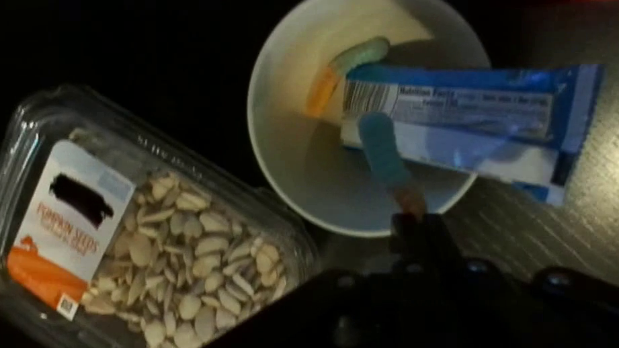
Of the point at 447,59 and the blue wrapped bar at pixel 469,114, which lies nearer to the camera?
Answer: blue wrapped bar at pixel 469,114
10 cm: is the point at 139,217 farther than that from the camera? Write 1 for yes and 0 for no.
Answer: 1
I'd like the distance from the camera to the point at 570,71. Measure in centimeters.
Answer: 17.3
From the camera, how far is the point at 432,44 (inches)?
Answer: 9.4
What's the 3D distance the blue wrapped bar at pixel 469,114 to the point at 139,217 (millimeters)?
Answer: 189
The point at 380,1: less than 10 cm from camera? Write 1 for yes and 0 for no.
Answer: 0
